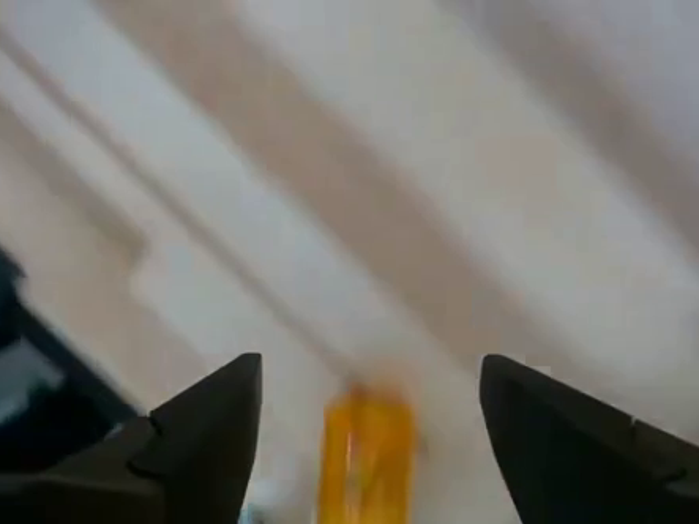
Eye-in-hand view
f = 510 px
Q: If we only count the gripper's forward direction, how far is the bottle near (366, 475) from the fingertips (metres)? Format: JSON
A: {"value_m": 0.078}
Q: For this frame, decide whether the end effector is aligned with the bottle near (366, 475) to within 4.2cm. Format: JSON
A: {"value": false}
